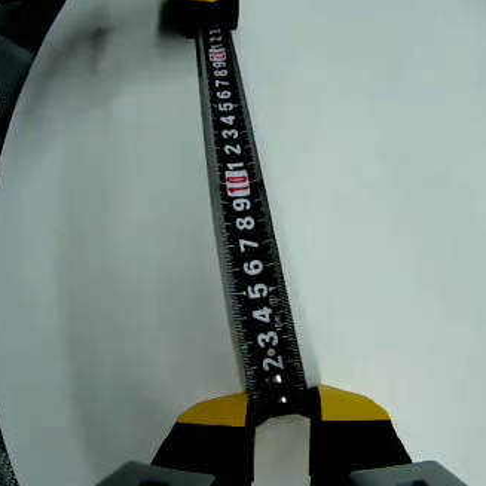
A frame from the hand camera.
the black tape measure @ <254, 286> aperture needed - 2.2 cm
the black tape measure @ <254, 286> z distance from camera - 12.0 cm
